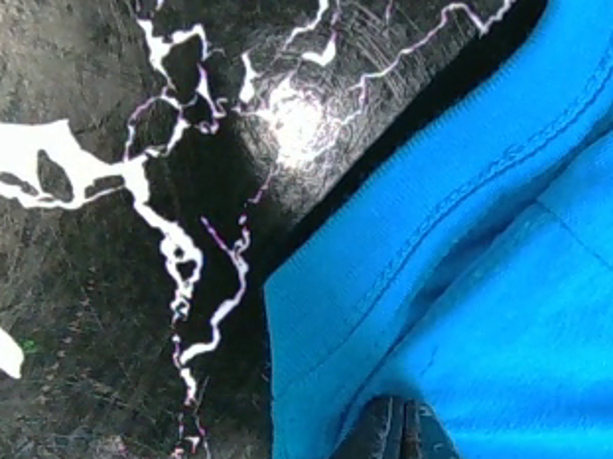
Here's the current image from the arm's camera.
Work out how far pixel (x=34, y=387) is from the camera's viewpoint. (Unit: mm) 134 millimeters
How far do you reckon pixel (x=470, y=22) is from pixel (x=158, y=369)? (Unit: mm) 80 millimeters
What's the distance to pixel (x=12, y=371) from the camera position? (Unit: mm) 132 millimeters
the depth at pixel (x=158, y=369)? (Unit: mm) 137 millimeters
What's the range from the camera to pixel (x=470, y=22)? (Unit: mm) 132 millimeters
